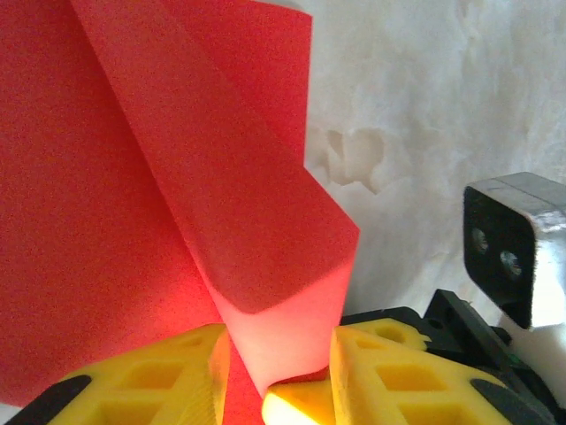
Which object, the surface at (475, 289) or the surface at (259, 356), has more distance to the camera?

the surface at (475, 289)

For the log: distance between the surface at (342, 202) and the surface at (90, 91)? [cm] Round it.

about 10 cm

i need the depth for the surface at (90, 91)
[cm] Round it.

about 8 cm

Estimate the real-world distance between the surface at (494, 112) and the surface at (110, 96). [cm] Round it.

about 24 cm

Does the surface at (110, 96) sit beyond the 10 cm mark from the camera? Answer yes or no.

no

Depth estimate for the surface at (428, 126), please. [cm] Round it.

about 18 cm

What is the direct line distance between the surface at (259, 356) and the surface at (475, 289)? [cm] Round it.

about 24 cm

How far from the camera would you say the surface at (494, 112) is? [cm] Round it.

about 23 cm

